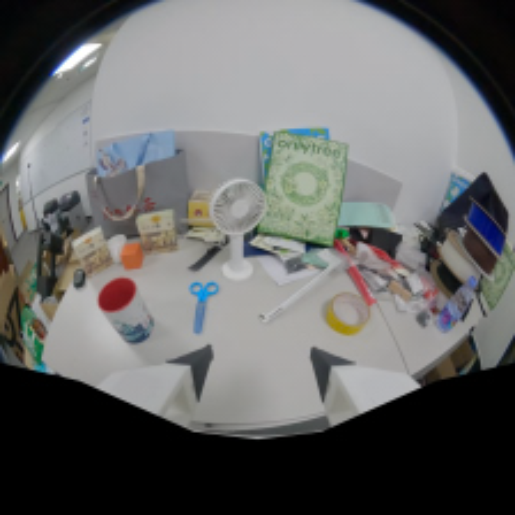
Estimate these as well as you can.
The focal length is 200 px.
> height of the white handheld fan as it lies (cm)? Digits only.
21
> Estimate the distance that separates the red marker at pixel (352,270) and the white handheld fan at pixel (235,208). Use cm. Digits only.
31
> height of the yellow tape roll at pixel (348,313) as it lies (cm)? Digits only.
3
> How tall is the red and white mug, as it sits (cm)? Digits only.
9
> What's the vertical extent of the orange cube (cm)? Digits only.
5
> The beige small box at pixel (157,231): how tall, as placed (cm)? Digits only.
11
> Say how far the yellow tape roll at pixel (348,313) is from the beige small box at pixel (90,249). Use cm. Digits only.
62
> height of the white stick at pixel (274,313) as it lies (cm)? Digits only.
3
